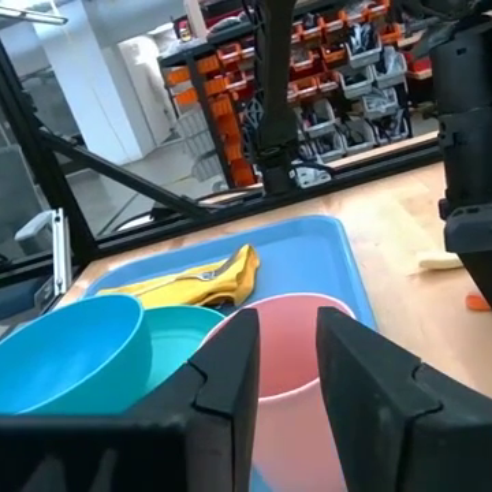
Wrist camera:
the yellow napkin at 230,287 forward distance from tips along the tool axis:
0.309 metres
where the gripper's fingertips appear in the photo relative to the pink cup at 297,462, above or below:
above
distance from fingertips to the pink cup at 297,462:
0.116 metres
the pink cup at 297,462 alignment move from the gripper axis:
0.014 metres right, then 0.102 metres down
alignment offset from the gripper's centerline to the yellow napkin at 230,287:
0.023 metres left, then 0.139 metres down
